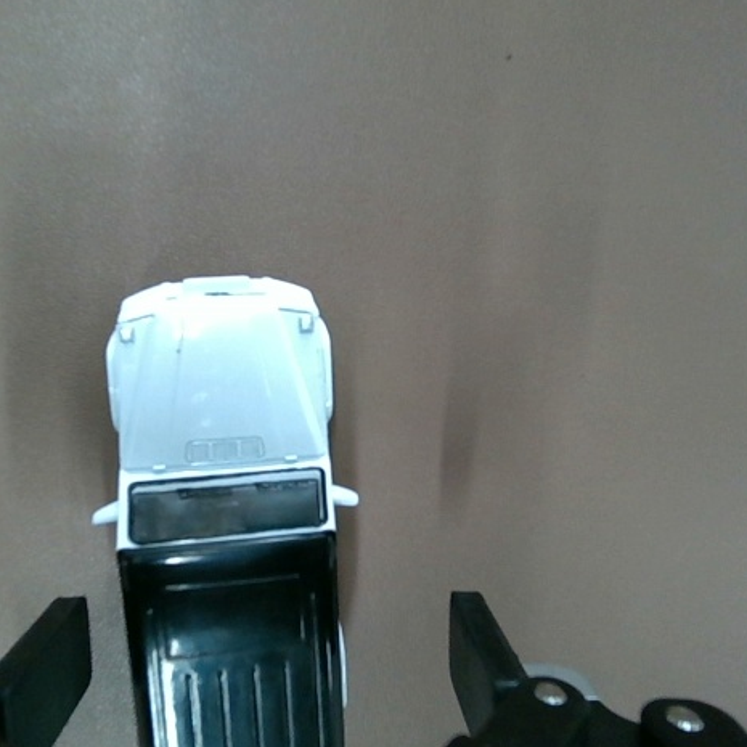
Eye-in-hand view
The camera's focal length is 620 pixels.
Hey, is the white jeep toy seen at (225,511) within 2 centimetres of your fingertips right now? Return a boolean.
false
